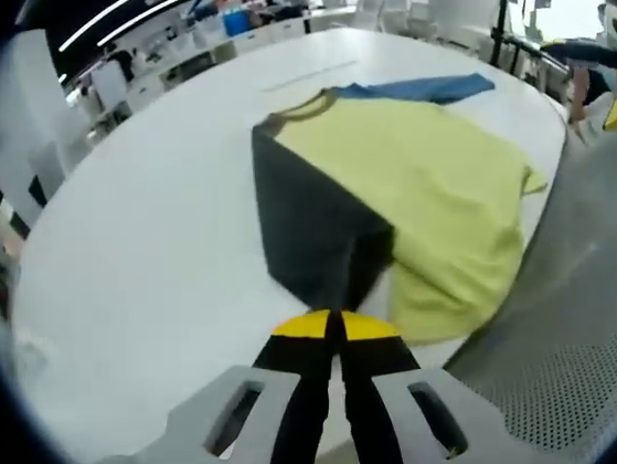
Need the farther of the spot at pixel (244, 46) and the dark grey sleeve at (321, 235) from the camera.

the spot at pixel (244, 46)

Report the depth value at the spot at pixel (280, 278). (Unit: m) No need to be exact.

0.21 metres

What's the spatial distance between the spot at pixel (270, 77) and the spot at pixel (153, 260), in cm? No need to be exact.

53 centimetres

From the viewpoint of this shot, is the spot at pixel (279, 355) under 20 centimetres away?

yep

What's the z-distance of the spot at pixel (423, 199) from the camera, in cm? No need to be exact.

23 centimetres

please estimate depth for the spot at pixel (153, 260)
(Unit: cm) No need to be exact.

26 centimetres

